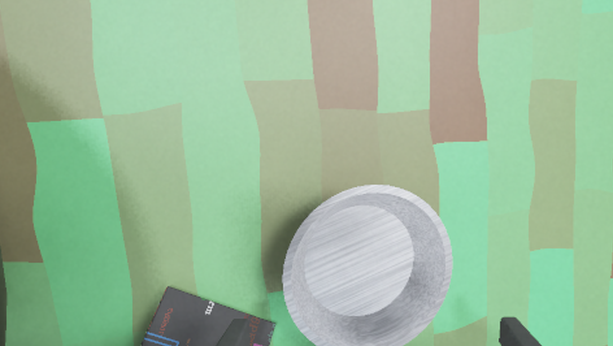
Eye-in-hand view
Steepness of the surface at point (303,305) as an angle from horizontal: 63°
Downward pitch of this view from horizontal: 78°
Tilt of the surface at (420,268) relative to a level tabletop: 55°
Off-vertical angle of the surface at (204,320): 57°
